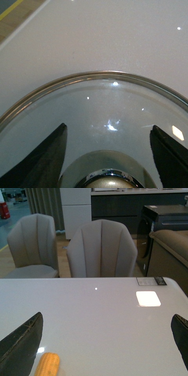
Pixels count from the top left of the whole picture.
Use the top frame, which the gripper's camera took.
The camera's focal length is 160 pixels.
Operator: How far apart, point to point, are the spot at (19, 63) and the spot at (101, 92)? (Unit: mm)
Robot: Roughly 107 mm.
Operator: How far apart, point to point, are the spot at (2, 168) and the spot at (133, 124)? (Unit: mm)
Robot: Roughly 126 mm.
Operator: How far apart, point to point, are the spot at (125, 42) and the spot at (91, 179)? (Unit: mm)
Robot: Roughly 177 mm.
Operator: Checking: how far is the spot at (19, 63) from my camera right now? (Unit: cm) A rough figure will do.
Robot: Roughly 19 cm.
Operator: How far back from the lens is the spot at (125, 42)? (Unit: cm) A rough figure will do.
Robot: Roughly 21 cm.
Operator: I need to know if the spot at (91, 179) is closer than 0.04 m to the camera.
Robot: No.
